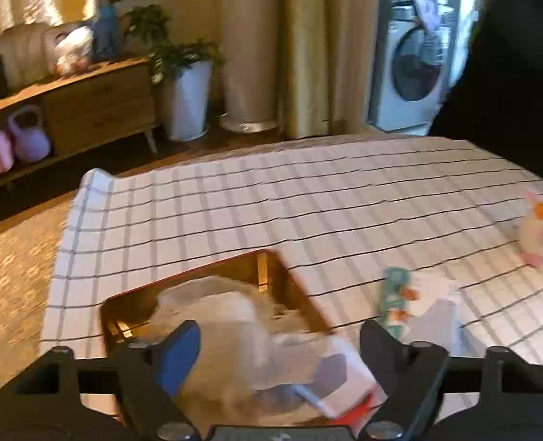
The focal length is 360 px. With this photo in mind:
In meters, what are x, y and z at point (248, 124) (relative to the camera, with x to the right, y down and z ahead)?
(-0.119, -0.501, 1.820)

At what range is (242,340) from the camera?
0.775ft

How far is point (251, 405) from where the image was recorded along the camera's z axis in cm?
22.8

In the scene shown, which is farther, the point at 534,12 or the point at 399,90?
the point at 399,90

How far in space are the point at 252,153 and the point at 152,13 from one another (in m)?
1.286

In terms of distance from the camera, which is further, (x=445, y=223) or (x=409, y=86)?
(x=409, y=86)

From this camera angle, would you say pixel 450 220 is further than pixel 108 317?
Yes

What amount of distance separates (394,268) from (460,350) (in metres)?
0.119

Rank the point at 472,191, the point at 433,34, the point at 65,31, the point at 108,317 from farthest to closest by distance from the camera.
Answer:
the point at 433,34
the point at 65,31
the point at 472,191
the point at 108,317

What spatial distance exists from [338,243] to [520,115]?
24.71 inches

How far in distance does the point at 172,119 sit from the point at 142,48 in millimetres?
414

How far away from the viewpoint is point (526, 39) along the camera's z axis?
2.022 feet

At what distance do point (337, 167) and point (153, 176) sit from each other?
0.314 m

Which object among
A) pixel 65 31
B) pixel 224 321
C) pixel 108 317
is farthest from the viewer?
pixel 65 31

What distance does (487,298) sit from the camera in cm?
36.6

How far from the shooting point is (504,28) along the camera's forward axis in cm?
65.7

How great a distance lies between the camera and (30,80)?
1390 mm

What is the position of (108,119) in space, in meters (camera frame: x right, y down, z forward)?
(-0.732, -0.462, 1.446)

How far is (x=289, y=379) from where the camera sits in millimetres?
230

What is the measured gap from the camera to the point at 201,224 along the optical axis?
48.0 centimetres

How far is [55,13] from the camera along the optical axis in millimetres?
1214

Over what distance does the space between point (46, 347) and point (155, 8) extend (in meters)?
1.642

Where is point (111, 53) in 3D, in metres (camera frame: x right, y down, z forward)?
(-0.799, -0.846, 1.512)
